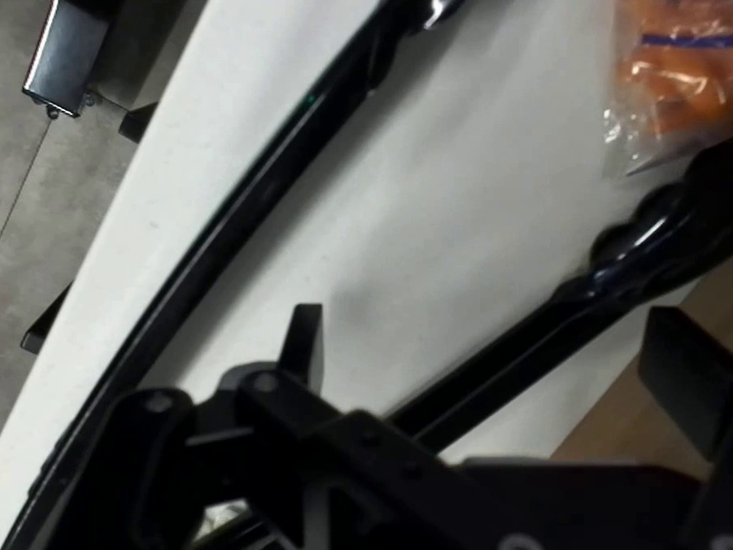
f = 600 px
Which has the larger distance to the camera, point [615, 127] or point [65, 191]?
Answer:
Point [65, 191].
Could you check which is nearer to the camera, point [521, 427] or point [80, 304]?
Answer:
Point [80, 304].
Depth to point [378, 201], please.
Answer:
17.0 cm.
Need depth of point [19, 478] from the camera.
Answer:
17.9 cm.
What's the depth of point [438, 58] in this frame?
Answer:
16.0 cm.
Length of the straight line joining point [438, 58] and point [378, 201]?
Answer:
4.1 cm.
